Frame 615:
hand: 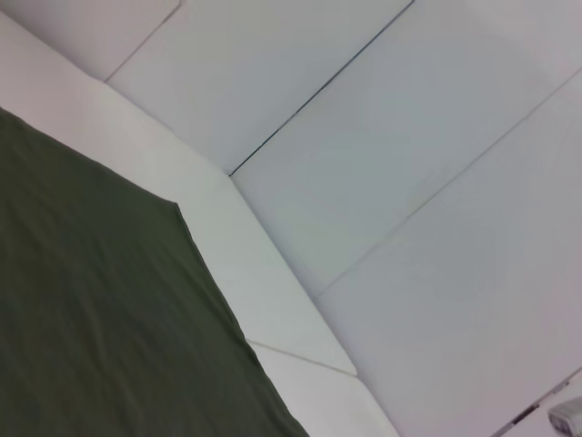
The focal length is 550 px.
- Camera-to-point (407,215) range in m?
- 1.039 m
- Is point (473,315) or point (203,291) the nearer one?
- point (203,291)
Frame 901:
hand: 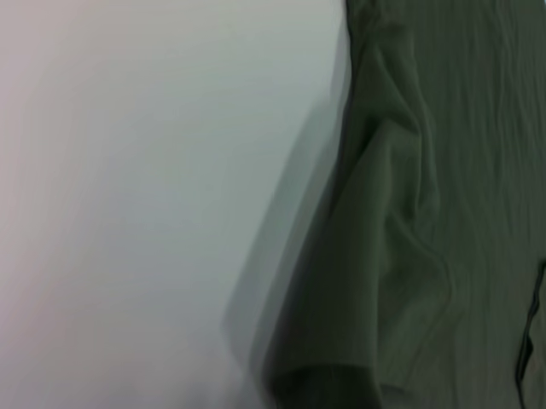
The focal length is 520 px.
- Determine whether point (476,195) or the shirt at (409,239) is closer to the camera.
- the shirt at (409,239)
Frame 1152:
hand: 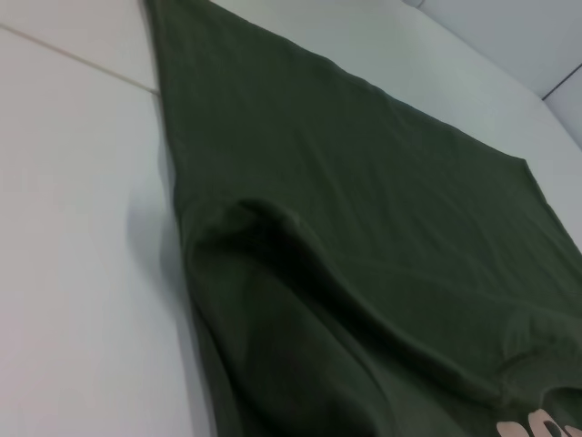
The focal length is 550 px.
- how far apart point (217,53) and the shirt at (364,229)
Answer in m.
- 0.162 m
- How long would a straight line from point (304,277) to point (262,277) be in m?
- 0.029 m
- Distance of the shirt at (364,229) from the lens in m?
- 0.362 m
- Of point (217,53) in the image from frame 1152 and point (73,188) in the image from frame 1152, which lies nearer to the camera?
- point (73,188) in the image from frame 1152
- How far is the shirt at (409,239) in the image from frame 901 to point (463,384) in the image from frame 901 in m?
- 0.126 m
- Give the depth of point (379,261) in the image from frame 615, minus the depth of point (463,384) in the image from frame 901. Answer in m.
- 0.708 m
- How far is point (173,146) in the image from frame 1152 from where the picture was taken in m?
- 0.298 m
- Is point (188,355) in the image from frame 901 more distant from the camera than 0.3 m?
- no
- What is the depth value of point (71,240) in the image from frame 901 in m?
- 0.132 m
